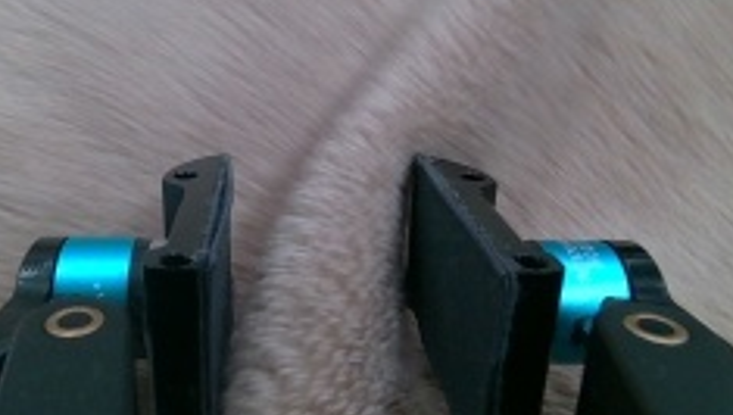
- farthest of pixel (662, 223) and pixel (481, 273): Pixel (662, 223).
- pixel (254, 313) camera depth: 9.6 cm.
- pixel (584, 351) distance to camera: 8.3 cm.
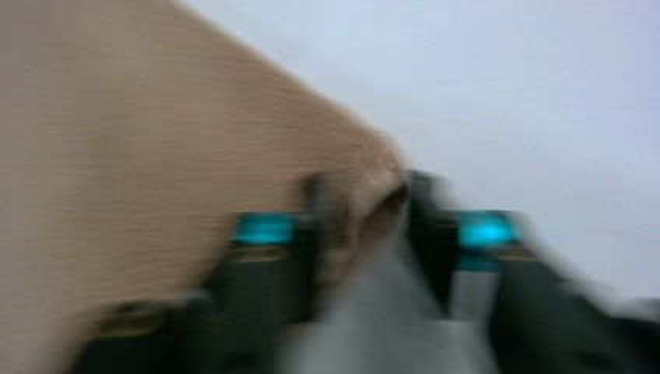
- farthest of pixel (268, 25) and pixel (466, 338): Pixel (268, 25).
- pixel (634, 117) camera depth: 10.9 cm.
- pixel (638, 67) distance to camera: 11.6 cm.
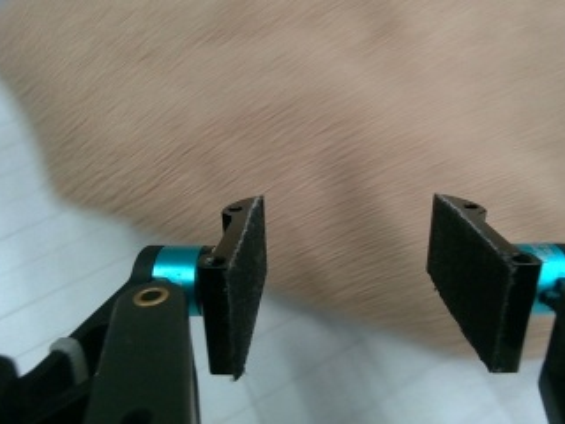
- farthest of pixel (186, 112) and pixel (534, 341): Pixel (186, 112).
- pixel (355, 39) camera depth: 21.6 cm.
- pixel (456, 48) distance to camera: 20.2 cm.
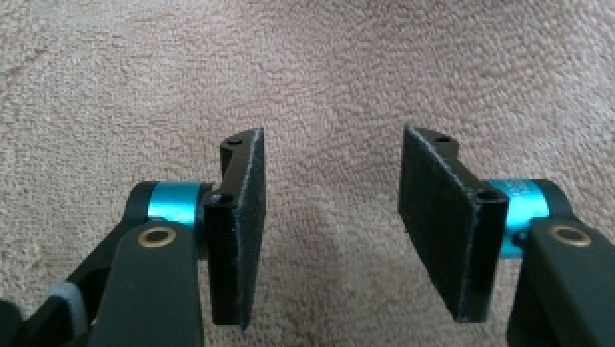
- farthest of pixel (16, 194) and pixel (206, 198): Pixel (16, 194).
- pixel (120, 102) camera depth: 15.6 cm.
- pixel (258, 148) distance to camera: 10.0 cm.
